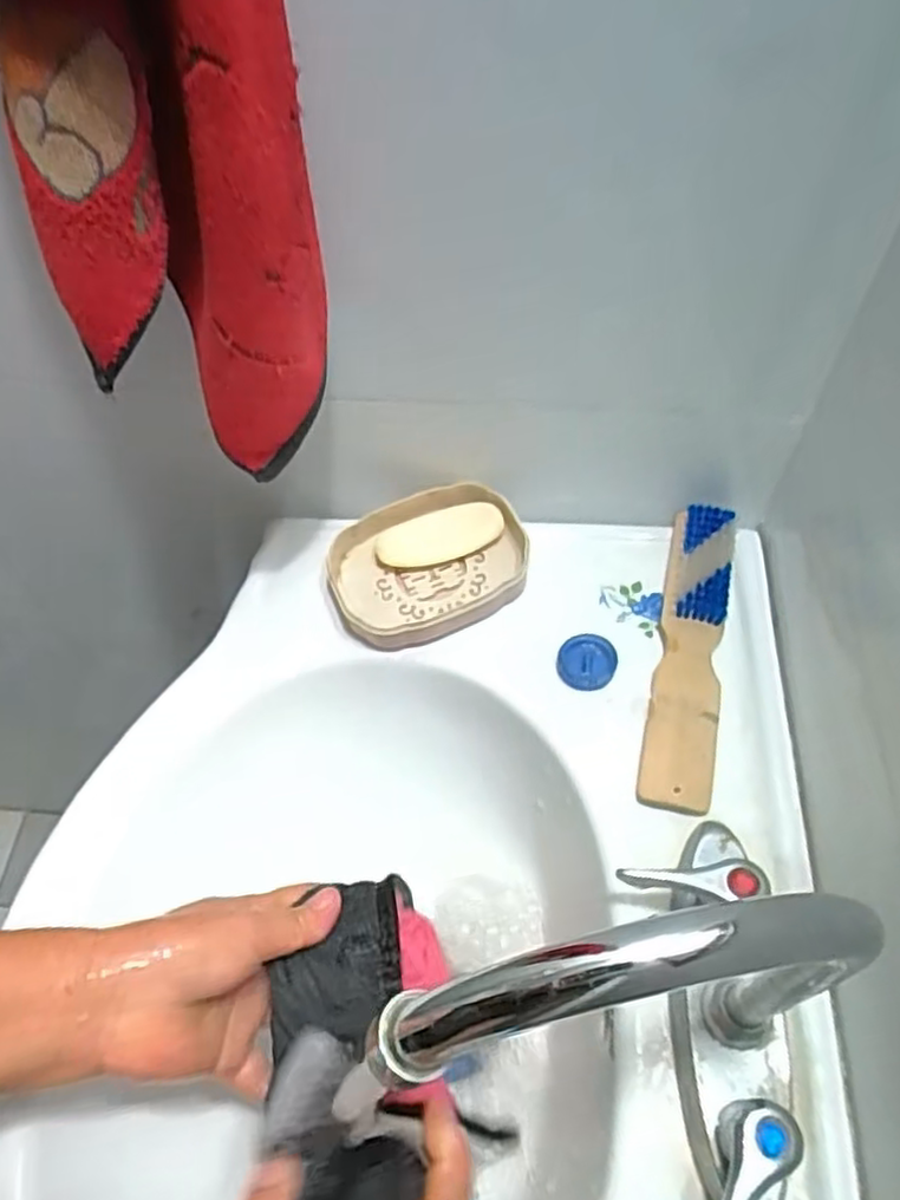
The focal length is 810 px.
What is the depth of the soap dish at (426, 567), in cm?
54.6
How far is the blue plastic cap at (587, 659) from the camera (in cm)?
51.2
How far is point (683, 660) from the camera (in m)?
0.485
